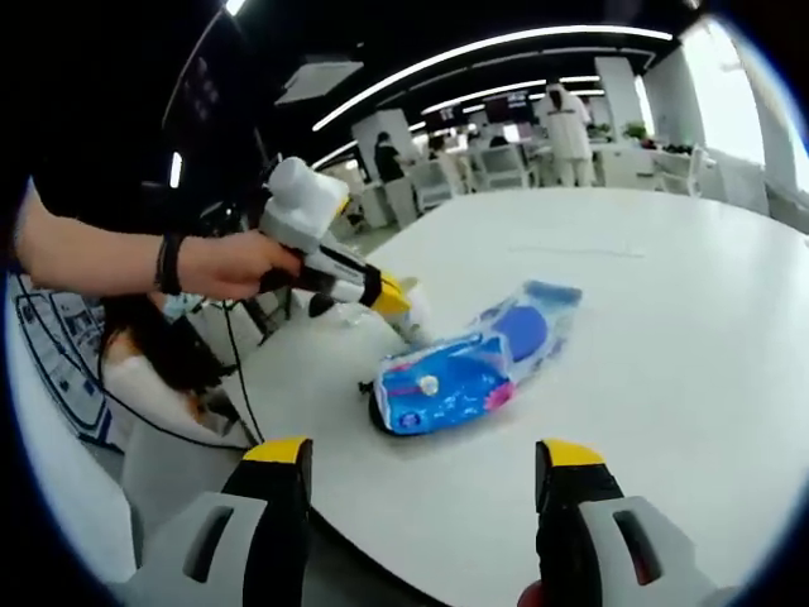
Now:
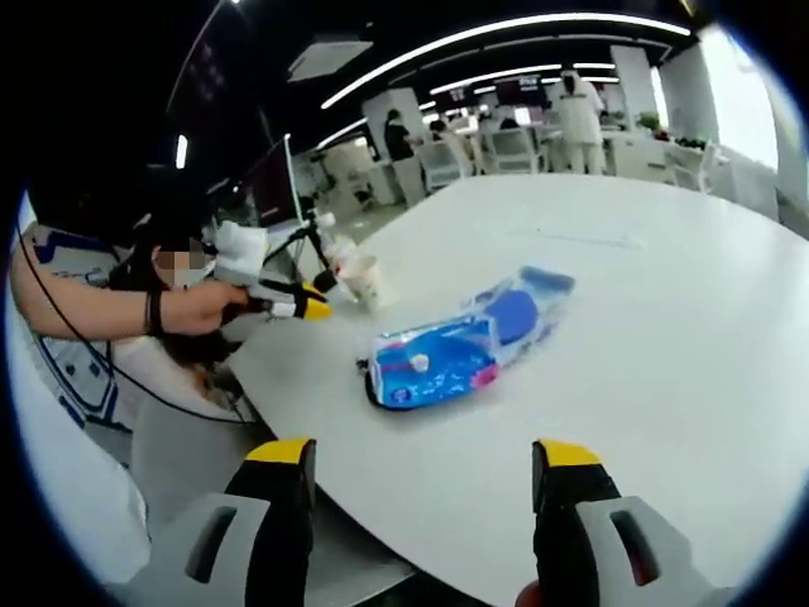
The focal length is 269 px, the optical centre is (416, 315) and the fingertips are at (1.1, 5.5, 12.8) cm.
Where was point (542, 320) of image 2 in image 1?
[552, 335]
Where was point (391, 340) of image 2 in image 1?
[396, 363]
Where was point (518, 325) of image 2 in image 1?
[528, 341]
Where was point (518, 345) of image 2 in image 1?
[530, 362]
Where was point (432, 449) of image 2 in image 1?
[442, 476]
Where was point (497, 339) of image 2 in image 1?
[509, 357]
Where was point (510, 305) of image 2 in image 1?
[518, 321]
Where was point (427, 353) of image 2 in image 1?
[436, 375]
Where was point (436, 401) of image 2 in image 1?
[448, 425]
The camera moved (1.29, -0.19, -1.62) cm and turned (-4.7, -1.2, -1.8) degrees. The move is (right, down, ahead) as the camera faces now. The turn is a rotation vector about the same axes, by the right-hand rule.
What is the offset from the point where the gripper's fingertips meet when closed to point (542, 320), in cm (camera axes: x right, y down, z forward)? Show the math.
Same point in image 1: (552, 335)
Lens distortion: too large to triangulate
Estimated depth ≈ 31.1 cm
Right of the camera ≈ 15.8 cm
Down from the camera ≈ 0.6 cm
Offset = (right, down, depth) − fingertips = (15.8, 0.6, 31.1) − (1.1, 5.5, 12.8) = (14.7, -4.9, 18.3) cm
If I closed now, would that point be between the fingertips? no
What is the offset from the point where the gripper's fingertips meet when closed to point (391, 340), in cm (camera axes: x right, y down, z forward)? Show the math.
Same point in image 1: (396, 363)
Lens distortion: small
With the camera's turn undone = (396, 363) rotated by (4.7, 1.2, 1.8) degrees = (401, 340)
Parallax in x = 401 − 391 = 10 px
Pixels from centre = 401 − 416 = -15 px
Depth = (focal length × move right − pixels from centre × move ahead) ÷ parallax = (269 × 1.29 − (-15) × (-1.62)) ÷ 10 = (347.01 − 24.3) ÷ 10 = 322.71 ÷ 10 = 32.3 cm
Right of the camera = (x − centre x) × depth ÷ focal length = (391 − 416) × 32.3 ÷ 269 = -3.0 cm
Down from the camera = (y − centre y) × depth ÷ focal length = (340 − 315) × 32.3 ÷ 269 = 3.0 cm
Offset = (right, down, depth) − fingertips = (-3.0, 3.0, 32.3) − (1.1, 5.5, 12.8) = (-4.1, -2.5, 19.5) cm
If I closed now, would that point be between the fingertips? no
